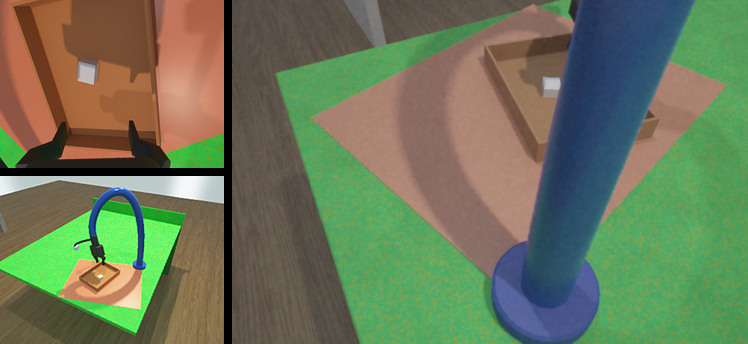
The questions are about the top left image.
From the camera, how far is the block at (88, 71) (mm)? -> 213
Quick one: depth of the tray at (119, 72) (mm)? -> 217
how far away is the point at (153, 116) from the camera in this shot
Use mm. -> 230
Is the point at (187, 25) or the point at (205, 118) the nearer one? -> point at (187, 25)
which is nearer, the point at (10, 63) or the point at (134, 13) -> point at (134, 13)
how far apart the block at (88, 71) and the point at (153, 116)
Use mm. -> 106
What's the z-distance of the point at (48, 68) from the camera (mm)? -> 241
